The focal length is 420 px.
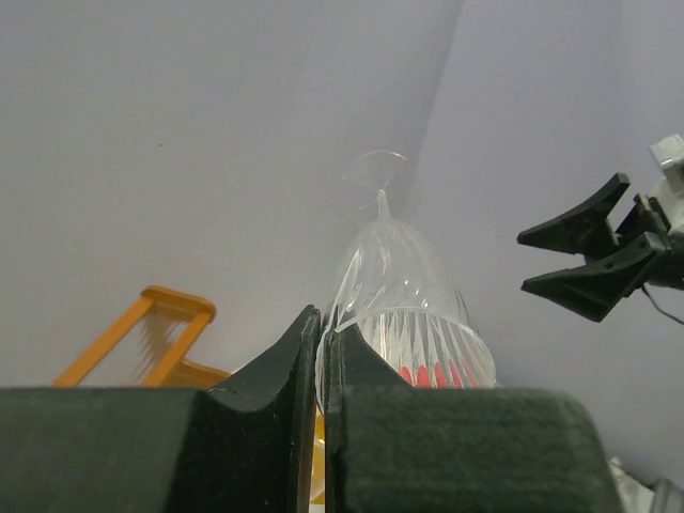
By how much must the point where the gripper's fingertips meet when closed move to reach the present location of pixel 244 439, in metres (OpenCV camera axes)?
(-0.004, 0.001, -0.104)

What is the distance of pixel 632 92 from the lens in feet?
2.257

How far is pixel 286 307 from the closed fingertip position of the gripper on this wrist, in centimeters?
78.2

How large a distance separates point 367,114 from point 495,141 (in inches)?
10.79

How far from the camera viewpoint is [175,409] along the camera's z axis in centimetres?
3.2

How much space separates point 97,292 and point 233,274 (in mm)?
227

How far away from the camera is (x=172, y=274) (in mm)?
649

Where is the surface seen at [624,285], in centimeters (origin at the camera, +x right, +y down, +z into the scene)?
(25.4, 2.2, 37.9)

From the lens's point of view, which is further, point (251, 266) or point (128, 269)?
point (251, 266)

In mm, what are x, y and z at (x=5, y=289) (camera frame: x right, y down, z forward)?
(-394, 31, 480)

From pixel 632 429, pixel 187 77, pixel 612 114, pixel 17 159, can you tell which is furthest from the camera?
pixel 632 429

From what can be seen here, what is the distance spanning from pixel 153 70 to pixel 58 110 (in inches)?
4.47

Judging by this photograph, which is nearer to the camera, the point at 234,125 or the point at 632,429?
the point at 234,125

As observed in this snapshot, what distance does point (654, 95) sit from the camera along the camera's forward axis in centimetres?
67.2

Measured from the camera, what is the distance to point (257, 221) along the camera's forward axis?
0.728 metres

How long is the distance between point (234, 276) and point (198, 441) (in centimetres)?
74.4

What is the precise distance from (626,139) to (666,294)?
0.288 m

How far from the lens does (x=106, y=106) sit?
1.530ft

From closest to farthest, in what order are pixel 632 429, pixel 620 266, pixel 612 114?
pixel 620 266 → pixel 612 114 → pixel 632 429

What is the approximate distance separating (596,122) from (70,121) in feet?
2.620

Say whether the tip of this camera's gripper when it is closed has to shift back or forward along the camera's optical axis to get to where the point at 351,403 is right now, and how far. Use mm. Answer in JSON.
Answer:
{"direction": "back", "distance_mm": 116}

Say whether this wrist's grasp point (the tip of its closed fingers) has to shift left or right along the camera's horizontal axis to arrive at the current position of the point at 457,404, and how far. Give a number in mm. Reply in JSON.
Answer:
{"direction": "right", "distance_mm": 16}

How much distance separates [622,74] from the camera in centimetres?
68.7

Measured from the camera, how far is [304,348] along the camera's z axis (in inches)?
3.92

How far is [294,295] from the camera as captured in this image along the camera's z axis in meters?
0.916

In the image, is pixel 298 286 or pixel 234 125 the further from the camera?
pixel 298 286

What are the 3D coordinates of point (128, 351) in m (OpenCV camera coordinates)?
(-0.327, 0.134, 0.626)
